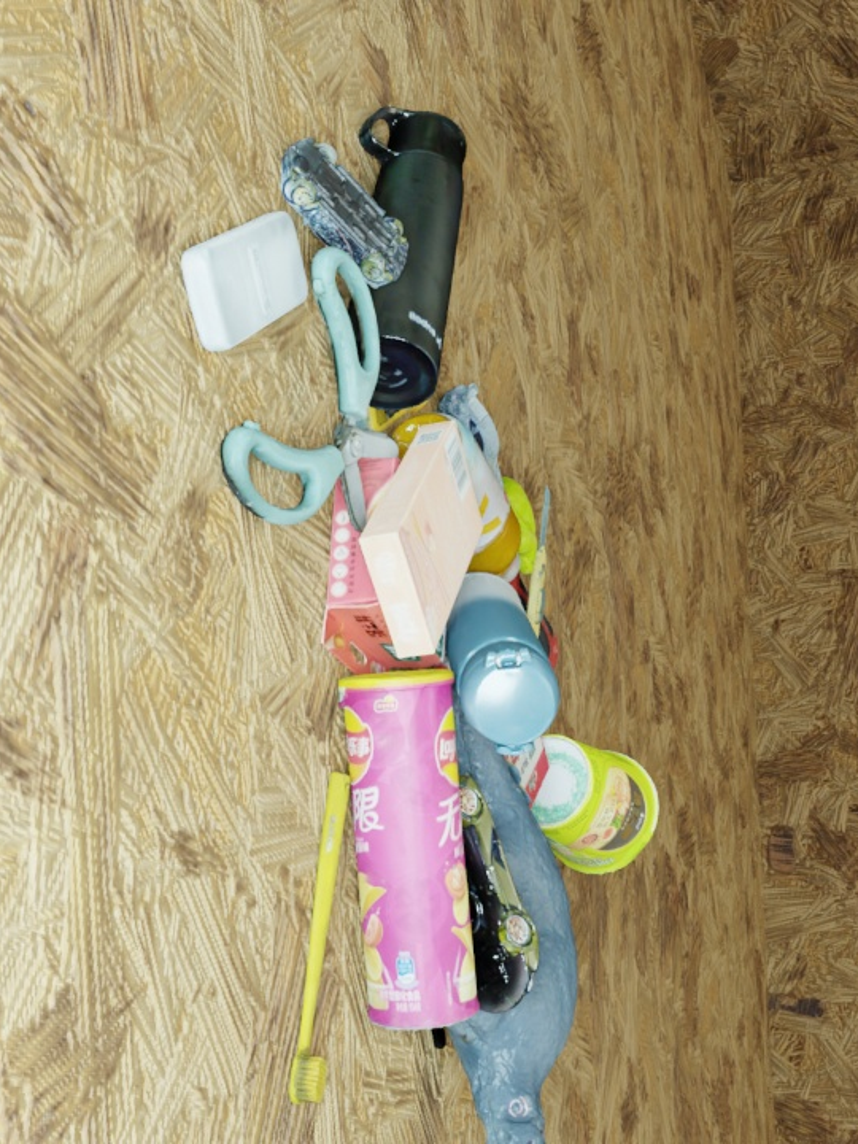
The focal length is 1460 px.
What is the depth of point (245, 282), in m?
0.799
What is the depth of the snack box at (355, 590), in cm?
94.7
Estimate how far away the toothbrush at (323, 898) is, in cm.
83.1
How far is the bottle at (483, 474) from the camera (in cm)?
107.1
